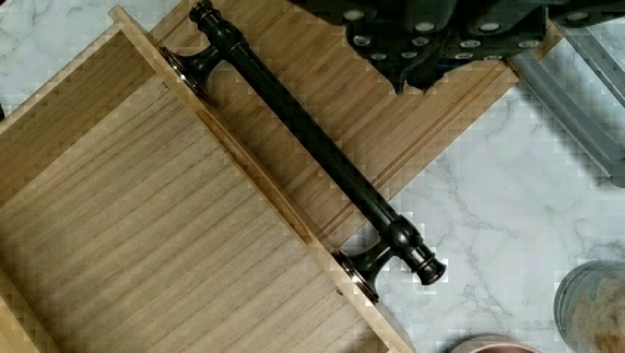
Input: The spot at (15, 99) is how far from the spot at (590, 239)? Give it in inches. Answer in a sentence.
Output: Measured in 3D, the distance from the spot at (590, 239) to the spot at (15, 99) is 24 in.
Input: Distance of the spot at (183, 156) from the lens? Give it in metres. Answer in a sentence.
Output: From the viewpoint of this photo, the spot at (183, 156) is 0.45 m away.
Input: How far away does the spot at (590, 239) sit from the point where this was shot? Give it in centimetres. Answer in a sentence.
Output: Along the camera's viewing axis, the spot at (590, 239) is 43 cm out.
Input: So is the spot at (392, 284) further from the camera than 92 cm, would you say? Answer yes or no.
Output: No
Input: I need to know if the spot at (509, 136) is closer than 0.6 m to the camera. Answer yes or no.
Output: Yes
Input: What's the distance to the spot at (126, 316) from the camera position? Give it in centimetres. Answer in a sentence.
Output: Measured from the camera, the spot at (126, 316) is 44 cm away.
